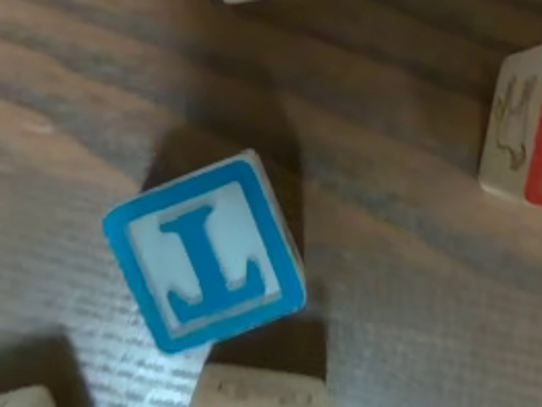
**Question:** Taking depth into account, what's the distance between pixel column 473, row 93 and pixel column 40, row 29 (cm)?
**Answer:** It's about 9.6 cm.

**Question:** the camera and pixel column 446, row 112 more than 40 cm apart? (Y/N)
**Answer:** N.

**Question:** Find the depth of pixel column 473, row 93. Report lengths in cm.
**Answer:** It's 14.9 cm away.

